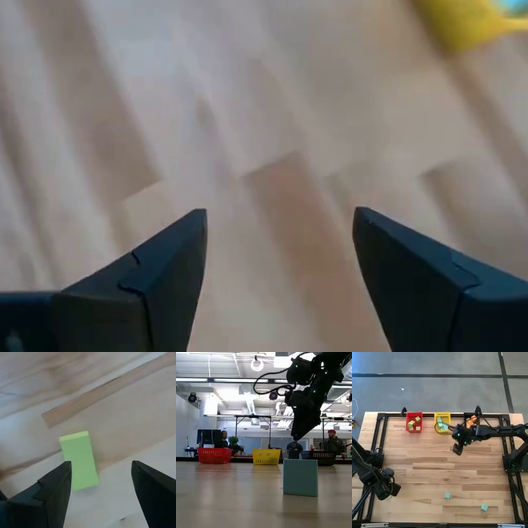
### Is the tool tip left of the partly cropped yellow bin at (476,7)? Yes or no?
Yes

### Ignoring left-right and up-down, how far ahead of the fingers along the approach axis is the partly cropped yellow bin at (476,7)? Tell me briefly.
Still 8.6 cm.

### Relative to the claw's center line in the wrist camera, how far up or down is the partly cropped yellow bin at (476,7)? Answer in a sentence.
Nudge it 7.0 cm up.

